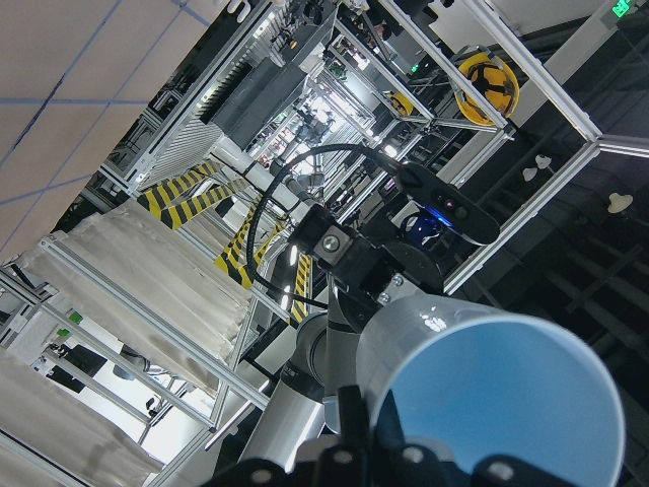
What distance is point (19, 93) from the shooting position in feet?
2.117

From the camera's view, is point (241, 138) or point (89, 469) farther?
point (89, 469)

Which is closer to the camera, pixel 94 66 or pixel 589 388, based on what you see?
pixel 589 388

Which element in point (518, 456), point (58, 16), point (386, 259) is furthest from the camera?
point (58, 16)

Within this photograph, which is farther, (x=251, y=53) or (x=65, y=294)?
(x=65, y=294)

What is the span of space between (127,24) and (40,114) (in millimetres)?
200

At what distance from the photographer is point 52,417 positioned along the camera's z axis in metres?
2.085

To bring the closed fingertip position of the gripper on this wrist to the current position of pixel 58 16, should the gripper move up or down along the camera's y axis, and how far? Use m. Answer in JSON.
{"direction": "up", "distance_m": 0.346}

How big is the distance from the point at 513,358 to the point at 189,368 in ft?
7.702

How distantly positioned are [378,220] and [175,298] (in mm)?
2605

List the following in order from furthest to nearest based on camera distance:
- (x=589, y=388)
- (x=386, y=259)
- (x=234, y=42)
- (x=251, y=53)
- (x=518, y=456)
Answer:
1. (x=251, y=53)
2. (x=234, y=42)
3. (x=386, y=259)
4. (x=518, y=456)
5. (x=589, y=388)

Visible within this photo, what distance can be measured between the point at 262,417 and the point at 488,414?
43.4cm

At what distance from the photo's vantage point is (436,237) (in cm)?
38.3

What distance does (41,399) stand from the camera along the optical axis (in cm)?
210.3

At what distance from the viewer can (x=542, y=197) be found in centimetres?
124.5

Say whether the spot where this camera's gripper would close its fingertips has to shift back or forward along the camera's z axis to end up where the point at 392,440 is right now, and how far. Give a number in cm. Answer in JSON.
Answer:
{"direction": "back", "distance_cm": 3.8}

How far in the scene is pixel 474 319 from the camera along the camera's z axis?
0.144 meters

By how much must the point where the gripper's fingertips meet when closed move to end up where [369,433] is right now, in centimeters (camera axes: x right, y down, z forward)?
(-0.1, -0.6, -3.1)

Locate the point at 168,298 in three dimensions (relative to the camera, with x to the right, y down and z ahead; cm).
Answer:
(-92.3, 31.1, 274.1)

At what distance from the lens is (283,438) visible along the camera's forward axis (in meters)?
0.548

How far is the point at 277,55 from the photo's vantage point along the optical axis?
2.009m

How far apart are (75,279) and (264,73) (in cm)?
126.3

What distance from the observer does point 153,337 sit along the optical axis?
2.323 m

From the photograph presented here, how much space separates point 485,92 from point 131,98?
1.389 m

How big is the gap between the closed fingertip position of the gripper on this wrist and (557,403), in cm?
7.5

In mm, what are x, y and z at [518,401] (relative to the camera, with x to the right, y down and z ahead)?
(79, 64, 193)

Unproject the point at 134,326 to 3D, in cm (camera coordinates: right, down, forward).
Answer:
(-93.5, 39.1, 227.9)
